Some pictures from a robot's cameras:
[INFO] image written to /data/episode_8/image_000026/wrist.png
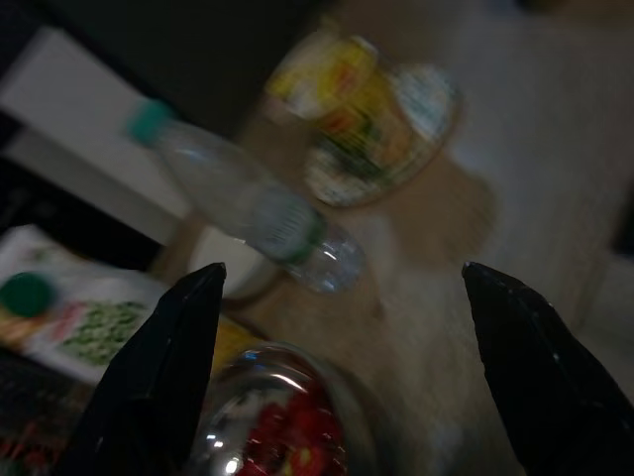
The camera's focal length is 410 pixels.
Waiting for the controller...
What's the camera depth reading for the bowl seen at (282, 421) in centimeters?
28.5 cm
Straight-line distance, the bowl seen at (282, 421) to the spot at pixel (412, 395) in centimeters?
9.3 cm
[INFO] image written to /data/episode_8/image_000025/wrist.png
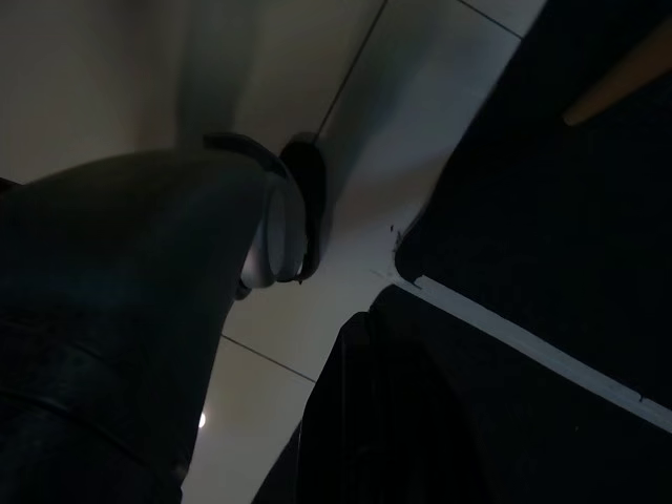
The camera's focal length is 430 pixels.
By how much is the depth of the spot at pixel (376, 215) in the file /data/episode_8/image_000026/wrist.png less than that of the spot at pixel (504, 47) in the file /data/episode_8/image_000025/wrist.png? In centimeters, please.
15.0 cm
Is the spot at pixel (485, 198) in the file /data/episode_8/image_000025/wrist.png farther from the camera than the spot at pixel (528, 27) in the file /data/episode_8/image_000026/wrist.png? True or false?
true
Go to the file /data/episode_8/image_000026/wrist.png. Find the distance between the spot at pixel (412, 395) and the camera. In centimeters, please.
28.0 cm
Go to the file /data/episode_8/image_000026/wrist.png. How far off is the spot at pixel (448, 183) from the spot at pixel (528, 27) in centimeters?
17.6 cm
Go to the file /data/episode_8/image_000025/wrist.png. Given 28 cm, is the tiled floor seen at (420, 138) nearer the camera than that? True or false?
false
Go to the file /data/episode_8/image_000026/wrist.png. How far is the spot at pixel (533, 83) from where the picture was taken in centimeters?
34.3 cm
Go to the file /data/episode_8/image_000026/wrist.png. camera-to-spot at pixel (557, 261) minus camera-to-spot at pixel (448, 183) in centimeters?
-8.2 cm
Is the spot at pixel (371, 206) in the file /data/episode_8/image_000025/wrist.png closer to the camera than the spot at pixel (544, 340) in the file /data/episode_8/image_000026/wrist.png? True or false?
false
